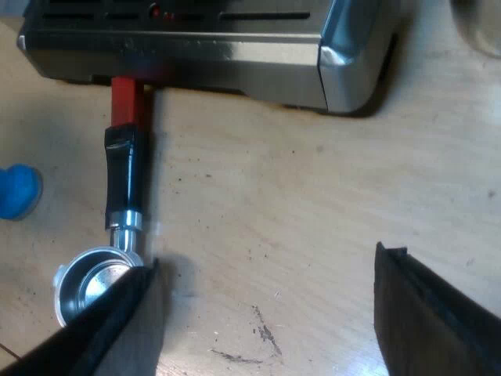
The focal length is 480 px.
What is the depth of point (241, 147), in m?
0.34
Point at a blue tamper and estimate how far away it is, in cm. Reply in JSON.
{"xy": [17, 190], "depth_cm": 40.9}
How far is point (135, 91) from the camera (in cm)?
38.0
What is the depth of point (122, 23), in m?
0.36
